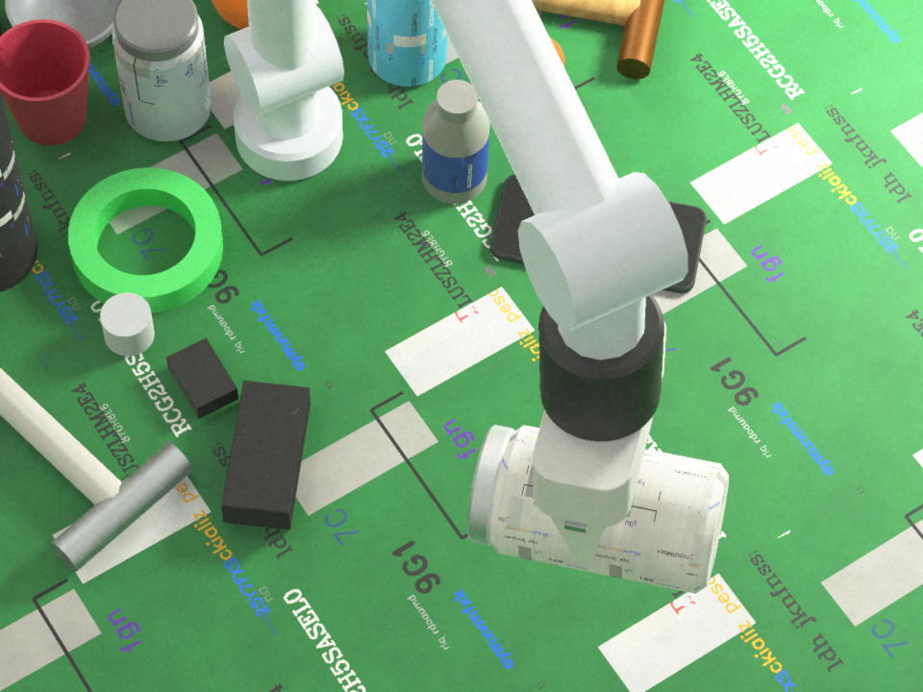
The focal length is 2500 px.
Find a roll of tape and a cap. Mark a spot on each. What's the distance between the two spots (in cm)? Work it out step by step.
Roll of tape: pixel (140, 194), depth ≈ 188.5 cm
Cap: pixel (127, 324), depth ≈ 181.5 cm
Difference across the image ≈ 9.9 cm
Depth difference = 188.5 − 181.5 = 7.0 cm
Total distance = √(difference across the image² + depth difference²) = √(9.9² + 7.0²) = 12.1 cm
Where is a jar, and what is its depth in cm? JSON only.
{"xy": [630, 548], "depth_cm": 152.0}
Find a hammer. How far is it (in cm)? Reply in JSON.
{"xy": [90, 477], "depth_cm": 176.0}
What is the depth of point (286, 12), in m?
1.747
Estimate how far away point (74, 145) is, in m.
1.925
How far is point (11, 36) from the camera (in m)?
1.884
